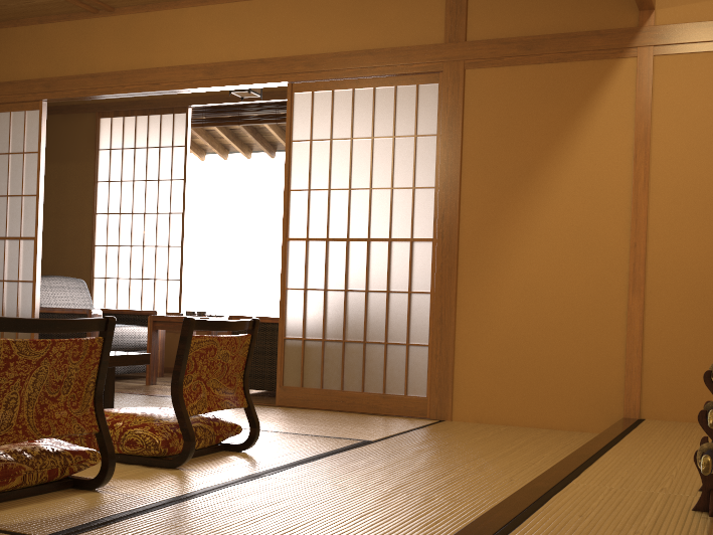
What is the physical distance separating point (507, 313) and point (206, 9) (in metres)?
2.70

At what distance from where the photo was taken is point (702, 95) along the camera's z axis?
442 centimetres

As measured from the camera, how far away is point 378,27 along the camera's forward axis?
5.18m

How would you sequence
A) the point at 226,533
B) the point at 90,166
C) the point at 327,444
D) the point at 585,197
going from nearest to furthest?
the point at 226,533 → the point at 327,444 → the point at 585,197 → the point at 90,166

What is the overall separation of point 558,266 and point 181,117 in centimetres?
876

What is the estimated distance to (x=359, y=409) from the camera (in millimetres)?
5110

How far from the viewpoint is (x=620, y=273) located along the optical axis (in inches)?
178

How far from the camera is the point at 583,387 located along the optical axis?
4570 millimetres

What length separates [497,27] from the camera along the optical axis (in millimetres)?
4885

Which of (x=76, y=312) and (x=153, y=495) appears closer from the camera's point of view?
(x=153, y=495)

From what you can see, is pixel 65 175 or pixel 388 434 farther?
pixel 65 175

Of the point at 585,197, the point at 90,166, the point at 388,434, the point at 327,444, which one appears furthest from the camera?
the point at 90,166

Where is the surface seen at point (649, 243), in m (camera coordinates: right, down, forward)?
(1.49, -0.12, 4.48)

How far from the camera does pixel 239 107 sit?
25.0ft

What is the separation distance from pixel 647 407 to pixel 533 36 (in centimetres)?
204

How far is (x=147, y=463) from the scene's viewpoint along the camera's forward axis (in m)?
3.22

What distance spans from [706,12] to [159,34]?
3.31 metres

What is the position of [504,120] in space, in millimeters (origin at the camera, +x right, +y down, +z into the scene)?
(801, -795, 4839)

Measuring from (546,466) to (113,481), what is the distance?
165cm

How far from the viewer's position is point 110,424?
10.8 feet

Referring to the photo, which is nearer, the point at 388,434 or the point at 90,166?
the point at 388,434

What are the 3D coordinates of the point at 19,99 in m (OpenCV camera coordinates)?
(-2.31, -1.15, 6.28)

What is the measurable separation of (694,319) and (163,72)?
355 centimetres
